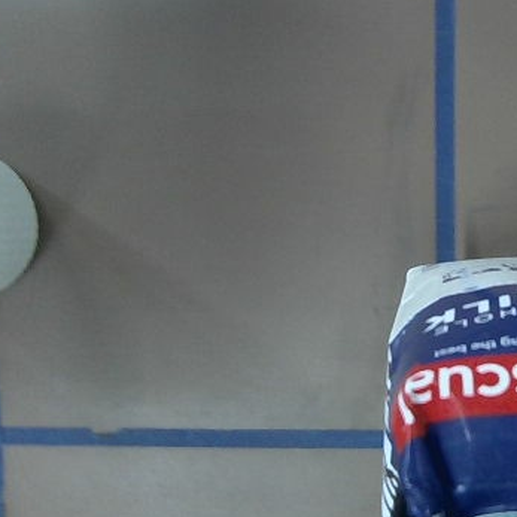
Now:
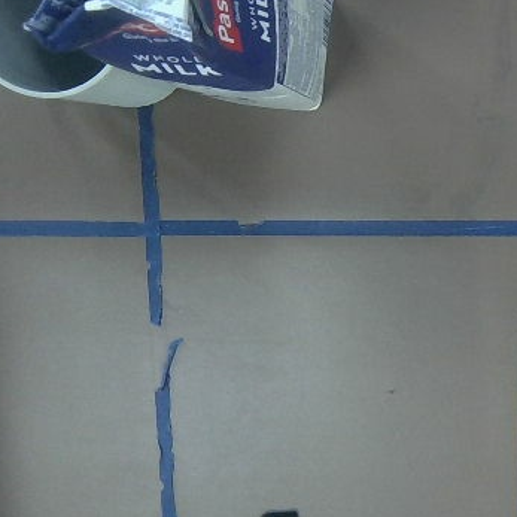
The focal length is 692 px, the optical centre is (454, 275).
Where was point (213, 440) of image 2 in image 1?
out of view
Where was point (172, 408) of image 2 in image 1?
out of view
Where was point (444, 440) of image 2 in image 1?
out of view
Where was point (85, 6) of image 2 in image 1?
out of view
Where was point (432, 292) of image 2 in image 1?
out of view
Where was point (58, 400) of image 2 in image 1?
out of view
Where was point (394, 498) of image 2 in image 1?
out of view
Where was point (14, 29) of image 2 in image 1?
out of view
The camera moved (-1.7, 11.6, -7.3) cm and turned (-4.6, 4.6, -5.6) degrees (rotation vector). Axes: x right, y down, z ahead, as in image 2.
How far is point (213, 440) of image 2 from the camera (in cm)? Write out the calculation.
Match in image 1: out of view, so can't triangulate
Estimated depth ≈ 45.5 cm
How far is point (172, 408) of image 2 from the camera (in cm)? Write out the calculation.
Match in image 1: out of view, so can't triangulate
Estimated depth ≈ 45.2 cm
